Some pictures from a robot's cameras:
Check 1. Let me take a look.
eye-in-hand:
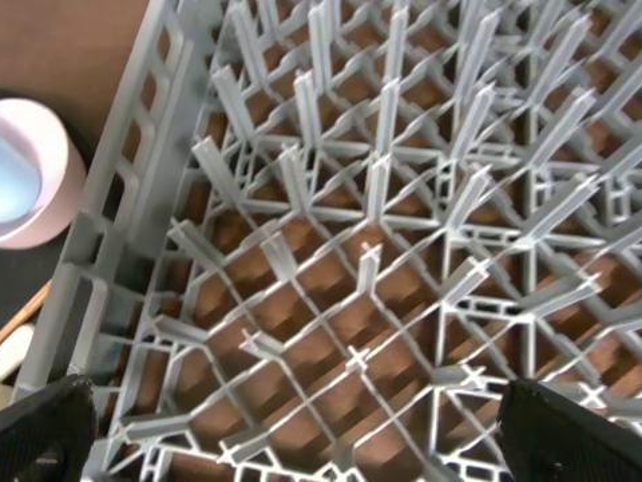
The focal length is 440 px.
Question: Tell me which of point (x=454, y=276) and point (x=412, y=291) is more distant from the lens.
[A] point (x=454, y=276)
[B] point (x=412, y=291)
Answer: B

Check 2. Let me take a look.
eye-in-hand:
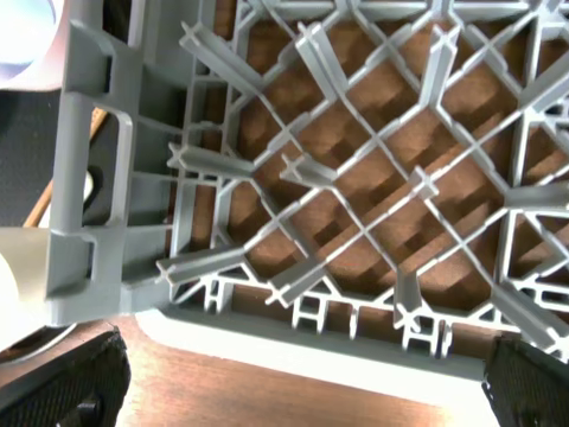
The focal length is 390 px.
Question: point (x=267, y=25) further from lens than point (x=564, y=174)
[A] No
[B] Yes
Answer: B

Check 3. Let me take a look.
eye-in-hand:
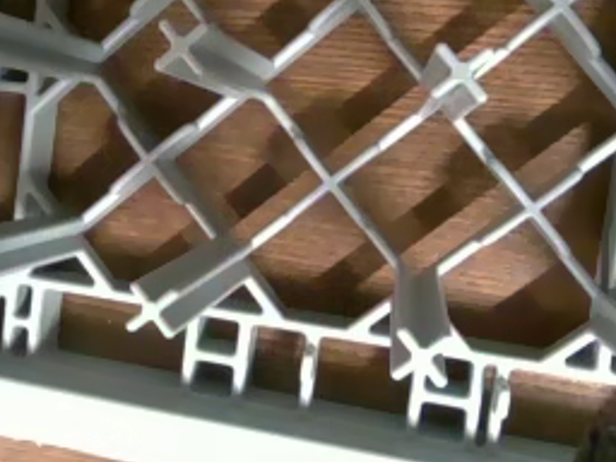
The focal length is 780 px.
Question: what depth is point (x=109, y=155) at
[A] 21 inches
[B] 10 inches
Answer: B

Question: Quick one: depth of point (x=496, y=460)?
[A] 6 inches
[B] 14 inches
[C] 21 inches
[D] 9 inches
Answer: D

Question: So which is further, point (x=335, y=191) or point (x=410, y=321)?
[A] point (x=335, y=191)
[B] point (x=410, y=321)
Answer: A

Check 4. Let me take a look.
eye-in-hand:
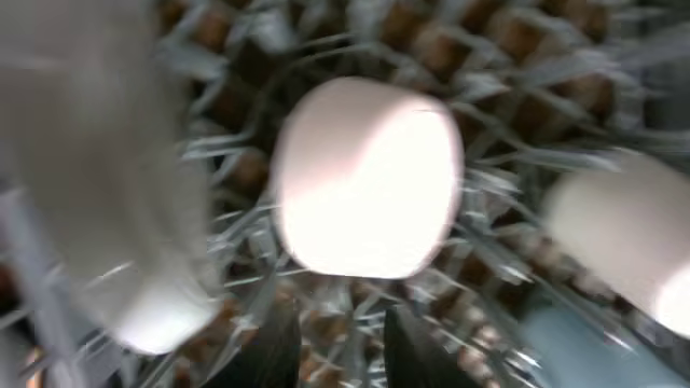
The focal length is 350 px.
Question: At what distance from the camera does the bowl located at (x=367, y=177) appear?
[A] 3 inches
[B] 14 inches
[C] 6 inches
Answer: C

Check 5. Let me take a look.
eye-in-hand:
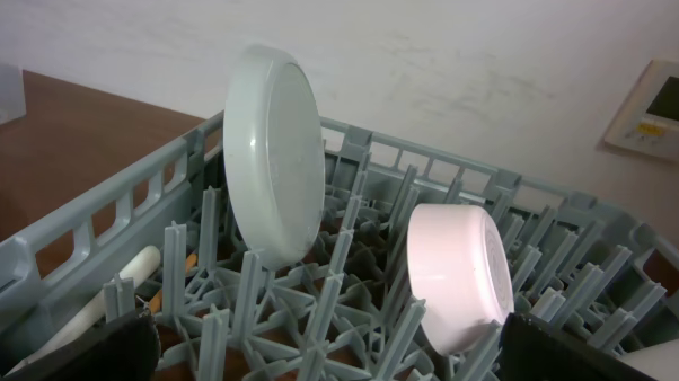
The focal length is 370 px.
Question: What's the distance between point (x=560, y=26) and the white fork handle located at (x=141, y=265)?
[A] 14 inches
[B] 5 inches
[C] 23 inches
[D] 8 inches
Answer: C

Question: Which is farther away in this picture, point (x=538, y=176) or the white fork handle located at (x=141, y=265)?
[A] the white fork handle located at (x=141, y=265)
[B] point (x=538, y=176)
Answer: B

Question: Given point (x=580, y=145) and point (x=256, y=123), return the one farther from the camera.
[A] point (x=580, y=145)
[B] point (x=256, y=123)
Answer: A

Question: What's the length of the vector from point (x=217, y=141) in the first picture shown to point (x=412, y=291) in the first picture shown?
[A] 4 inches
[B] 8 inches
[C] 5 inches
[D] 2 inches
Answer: B

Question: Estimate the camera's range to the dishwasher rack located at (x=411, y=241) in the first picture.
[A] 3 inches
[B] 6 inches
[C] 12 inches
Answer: C

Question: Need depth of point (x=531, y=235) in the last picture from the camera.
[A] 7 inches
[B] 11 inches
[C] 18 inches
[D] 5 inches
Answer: C

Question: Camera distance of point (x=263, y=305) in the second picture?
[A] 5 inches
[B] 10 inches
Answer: B

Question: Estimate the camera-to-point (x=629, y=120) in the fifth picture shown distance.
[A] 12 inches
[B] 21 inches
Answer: B

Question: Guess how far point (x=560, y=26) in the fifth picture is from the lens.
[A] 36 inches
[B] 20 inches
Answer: B

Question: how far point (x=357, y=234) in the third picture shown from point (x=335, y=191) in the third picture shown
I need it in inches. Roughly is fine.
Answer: 1 inch

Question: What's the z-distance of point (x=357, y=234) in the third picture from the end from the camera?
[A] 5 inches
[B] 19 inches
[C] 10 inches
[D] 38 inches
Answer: C

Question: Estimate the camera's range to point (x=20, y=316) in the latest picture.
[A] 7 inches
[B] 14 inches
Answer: A

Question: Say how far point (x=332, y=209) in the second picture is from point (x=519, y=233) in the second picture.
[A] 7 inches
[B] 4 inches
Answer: B

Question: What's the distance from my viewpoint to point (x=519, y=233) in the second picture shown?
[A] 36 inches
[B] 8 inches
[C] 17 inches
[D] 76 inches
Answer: B

